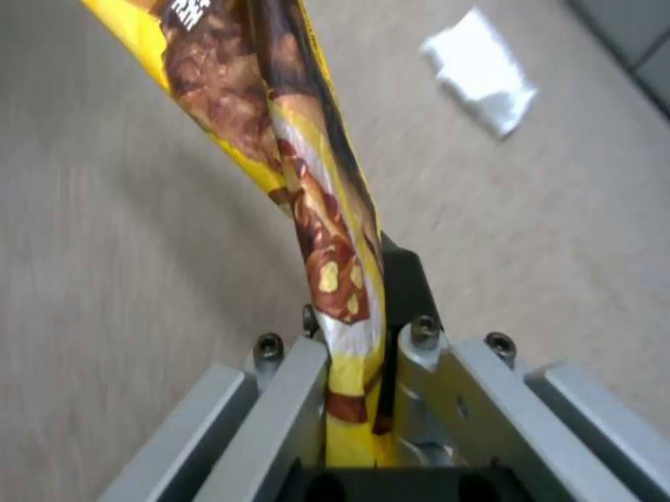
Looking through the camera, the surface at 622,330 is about 0.241m away.
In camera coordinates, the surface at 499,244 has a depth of 0.224m.
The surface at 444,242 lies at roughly 0.206m from the camera.
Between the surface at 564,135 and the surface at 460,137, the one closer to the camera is the surface at 460,137.
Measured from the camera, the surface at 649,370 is 0.233m away.
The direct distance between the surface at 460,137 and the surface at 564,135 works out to 0.191m.
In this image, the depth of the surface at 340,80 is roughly 0.236m.
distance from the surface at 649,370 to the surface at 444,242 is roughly 0.168m
